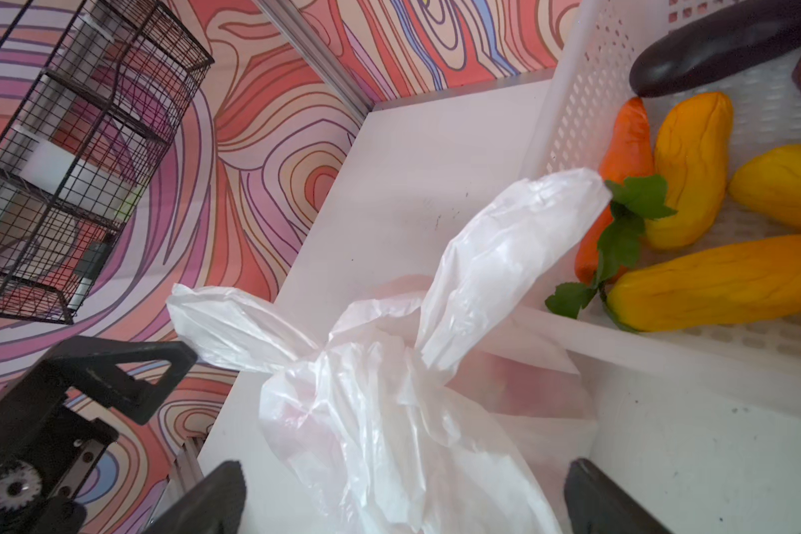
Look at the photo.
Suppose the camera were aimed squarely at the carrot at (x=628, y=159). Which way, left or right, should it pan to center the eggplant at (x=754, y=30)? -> Right.
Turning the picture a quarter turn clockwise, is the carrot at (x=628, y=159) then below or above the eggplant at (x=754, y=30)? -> Above.
